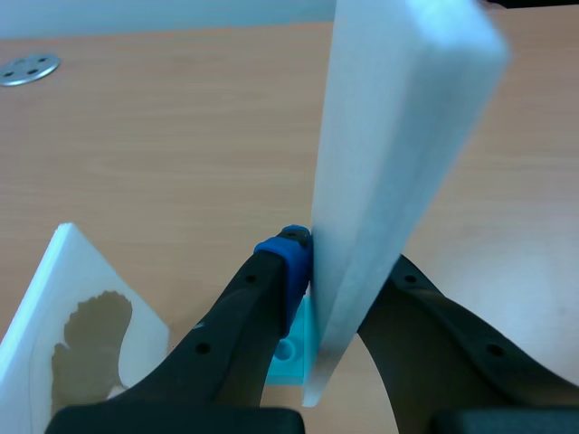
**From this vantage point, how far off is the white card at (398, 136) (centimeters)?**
5.0 centimeters

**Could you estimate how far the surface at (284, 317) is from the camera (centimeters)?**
11.3 centimeters

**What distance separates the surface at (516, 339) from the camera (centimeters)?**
18.4 centimeters

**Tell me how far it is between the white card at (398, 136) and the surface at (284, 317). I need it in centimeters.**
7.8 centimeters

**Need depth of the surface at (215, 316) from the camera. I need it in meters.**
0.078 meters

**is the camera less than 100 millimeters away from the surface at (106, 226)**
no

